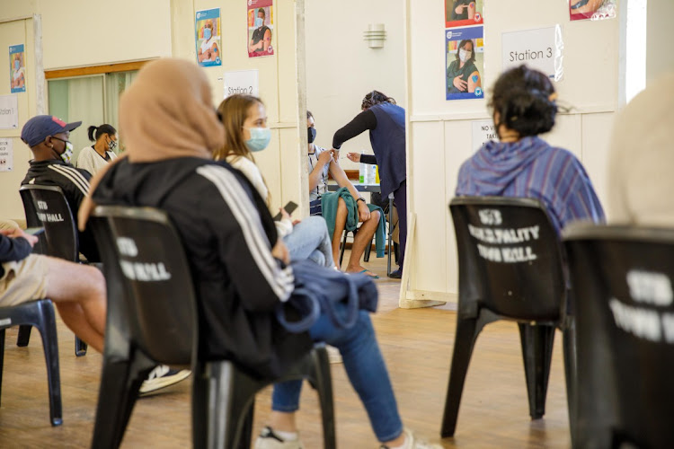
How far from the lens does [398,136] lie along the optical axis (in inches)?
251

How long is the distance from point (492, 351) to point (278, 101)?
8.87 feet

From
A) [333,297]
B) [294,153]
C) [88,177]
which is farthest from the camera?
[294,153]

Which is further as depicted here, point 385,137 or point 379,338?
point 385,137

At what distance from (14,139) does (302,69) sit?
13.0 feet

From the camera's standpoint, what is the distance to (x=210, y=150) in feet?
7.08

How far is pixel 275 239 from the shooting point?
205 centimetres

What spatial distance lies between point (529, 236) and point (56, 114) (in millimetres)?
7260

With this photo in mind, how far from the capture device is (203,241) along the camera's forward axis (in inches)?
75.0

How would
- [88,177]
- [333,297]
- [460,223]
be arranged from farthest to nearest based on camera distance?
[88,177] → [460,223] → [333,297]

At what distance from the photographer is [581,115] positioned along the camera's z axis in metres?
4.62

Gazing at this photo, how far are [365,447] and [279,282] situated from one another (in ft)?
3.43

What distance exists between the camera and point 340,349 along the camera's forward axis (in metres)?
2.35

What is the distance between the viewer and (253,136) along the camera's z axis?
3463mm

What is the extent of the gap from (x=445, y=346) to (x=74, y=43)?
5431 mm

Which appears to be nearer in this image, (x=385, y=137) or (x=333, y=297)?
(x=333, y=297)

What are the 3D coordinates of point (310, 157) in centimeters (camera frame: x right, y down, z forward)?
(-23, -58, 705)

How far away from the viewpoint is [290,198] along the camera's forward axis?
6016 mm

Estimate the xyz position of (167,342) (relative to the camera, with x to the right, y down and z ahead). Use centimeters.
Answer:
(-42, 29, 202)

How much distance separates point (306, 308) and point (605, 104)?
3.05m

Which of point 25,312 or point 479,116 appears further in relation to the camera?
point 479,116

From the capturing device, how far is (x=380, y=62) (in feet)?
31.7

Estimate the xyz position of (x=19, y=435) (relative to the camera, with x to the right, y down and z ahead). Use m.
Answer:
(-1.17, 0.78, 3.02)
